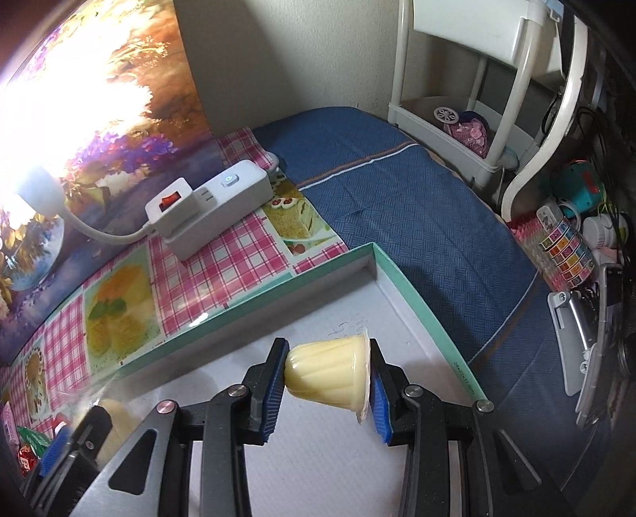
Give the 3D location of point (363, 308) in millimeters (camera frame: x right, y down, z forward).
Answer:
(31, 21, 179)

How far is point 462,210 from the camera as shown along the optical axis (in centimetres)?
22.4

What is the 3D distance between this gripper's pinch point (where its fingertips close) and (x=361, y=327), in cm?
5.1

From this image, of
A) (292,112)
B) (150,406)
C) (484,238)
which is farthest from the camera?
(292,112)

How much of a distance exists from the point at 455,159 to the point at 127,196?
43.8 cm

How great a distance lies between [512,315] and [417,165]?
0.20 meters

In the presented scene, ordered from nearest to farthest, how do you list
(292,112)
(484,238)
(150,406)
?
1. (150,406)
2. (484,238)
3. (292,112)

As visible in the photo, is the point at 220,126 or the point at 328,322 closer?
the point at 328,322

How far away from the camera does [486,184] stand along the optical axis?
28.2cm

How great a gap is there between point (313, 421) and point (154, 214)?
0.669 feet

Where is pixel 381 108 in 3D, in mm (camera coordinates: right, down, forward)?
(113, -329, 374)

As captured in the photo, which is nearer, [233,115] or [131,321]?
[131,321]

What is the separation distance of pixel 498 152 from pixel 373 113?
248 millimetres

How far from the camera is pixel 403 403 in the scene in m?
0.07

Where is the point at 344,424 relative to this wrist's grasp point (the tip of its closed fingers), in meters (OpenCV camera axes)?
(0.013, 0.059, 0.012)

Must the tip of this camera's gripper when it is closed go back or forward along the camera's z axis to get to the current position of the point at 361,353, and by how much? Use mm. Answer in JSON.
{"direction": "back", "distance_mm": 38}

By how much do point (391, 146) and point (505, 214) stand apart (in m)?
0.17

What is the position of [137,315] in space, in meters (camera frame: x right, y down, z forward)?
(-0.175, 0.033, 0.181)

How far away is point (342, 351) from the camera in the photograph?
9.4cm

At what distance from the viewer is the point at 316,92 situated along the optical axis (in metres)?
0.31

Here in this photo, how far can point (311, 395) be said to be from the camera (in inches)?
3.60

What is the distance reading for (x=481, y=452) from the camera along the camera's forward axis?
1.73 inches

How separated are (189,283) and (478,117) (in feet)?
2.21

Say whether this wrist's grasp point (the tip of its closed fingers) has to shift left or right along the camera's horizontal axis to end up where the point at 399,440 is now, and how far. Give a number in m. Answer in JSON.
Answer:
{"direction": "right", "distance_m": 0.022}

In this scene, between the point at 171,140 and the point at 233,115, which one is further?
the point at 233,115

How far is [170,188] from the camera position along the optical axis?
0.18 metres

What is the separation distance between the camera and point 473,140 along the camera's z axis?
13.65 inches
